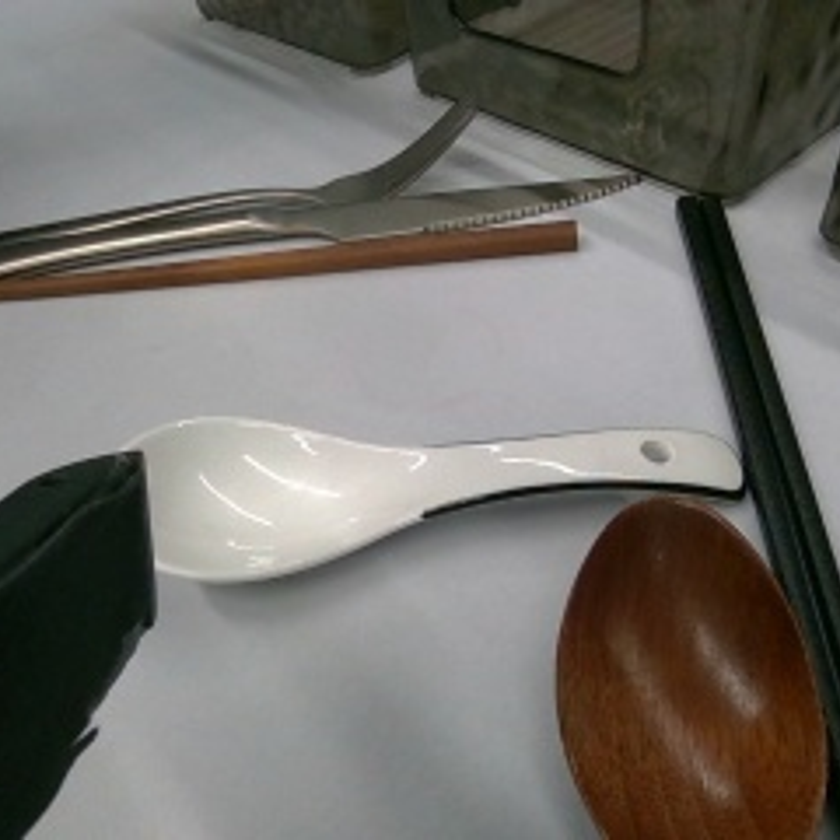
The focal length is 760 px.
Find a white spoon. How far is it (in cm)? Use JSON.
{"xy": [397, 484], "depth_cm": 16.0}
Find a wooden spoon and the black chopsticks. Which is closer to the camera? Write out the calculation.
Wooden spoon: at (684, 677), depth ≈ 12.8 cm
Black chopsticks: at (785, 491), depth ≈ 15.6 cm
Comparison: 12.8 < 15.6
Answer: wooden spoon
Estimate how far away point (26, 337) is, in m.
0.236
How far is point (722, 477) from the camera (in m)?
0.158
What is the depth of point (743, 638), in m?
0.129
